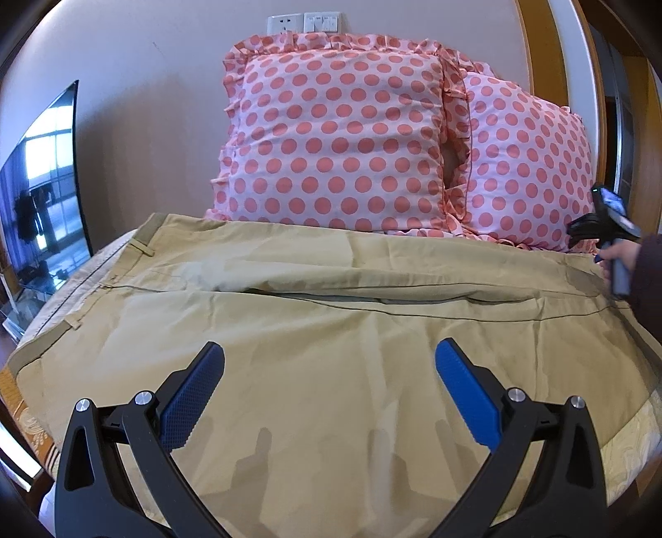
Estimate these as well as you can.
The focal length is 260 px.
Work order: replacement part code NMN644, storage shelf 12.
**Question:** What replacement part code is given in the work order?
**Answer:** NMN644

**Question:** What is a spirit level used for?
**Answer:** It is used to check whether a surface is perfectly horizontal or vertical.

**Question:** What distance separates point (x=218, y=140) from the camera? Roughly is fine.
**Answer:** ~20 inches

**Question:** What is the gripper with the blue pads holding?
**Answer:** It isn't holding anything; its jaws are open and empty.

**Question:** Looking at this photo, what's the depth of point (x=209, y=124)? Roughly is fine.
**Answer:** ~19 inches

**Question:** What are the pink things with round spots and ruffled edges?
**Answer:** They are pillows with ruffled, polka-dot covers.

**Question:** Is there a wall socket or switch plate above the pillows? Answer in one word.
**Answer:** Yes

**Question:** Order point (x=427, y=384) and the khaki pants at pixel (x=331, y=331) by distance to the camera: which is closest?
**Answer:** point (x=427, y=384)

